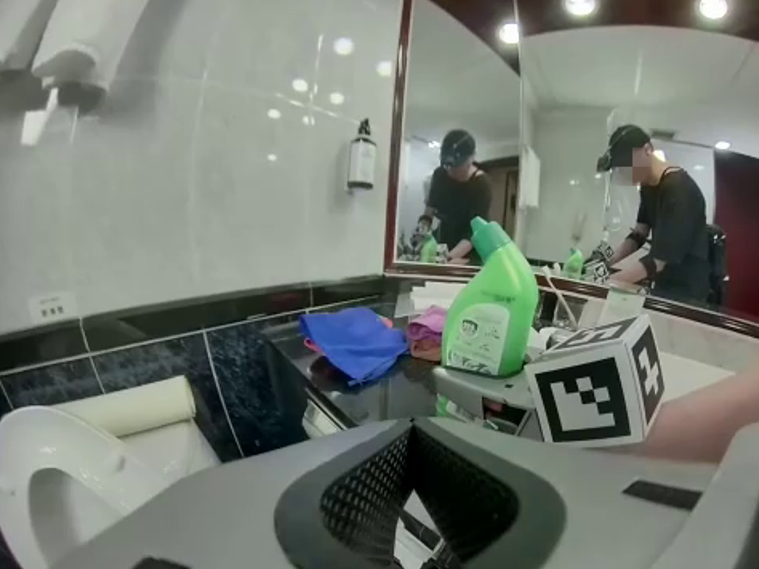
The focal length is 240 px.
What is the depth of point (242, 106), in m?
0.336
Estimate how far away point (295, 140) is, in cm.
43.4
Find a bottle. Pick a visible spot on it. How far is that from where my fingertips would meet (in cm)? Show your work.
Where the fingertips would meet: pixel (425, 407), depth ≈ 11.0 cm
Bottle: pixel (490, 306), depth ≈ 20.9 cm
Ahead = object depth − fingertip depth = 20.9 − 11.0 = 9.9 cm
Right of the fingertips ≈ 6.4 cm
Down from the fingertips ≈ -4.3 cm
Distance = √(ahead² + right² + down²) = √(9.9² + 6.4² + (-4.3)²) = 12.5 cm
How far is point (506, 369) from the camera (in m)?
0.210
